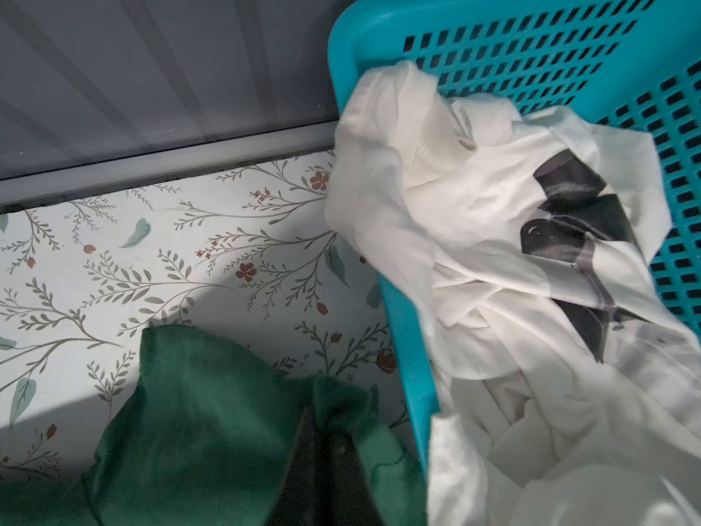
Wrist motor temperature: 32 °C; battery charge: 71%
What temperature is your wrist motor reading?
32 °C
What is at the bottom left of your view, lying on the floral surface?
It is a piece of dark green fabric.
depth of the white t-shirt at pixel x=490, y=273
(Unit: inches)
8.7
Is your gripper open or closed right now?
It looks closed, with its dark fingers close together at the green fabric.
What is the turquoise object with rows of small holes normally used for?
Holding laundry or other items
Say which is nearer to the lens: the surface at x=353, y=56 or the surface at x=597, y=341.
surface at x=353, y=56
